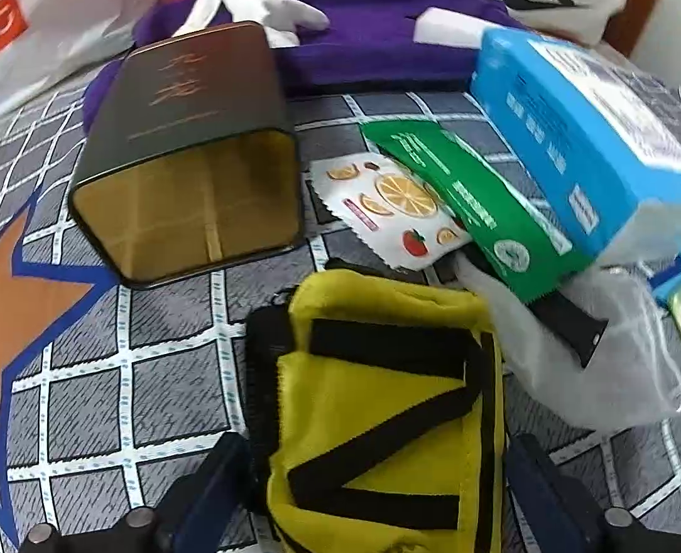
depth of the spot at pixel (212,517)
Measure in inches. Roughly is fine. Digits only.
3

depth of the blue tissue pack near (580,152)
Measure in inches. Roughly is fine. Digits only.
6

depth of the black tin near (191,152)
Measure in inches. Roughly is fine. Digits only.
4

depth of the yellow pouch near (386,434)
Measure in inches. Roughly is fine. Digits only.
4

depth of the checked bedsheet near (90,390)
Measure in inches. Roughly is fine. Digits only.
5

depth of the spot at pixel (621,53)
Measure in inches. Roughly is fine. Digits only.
20

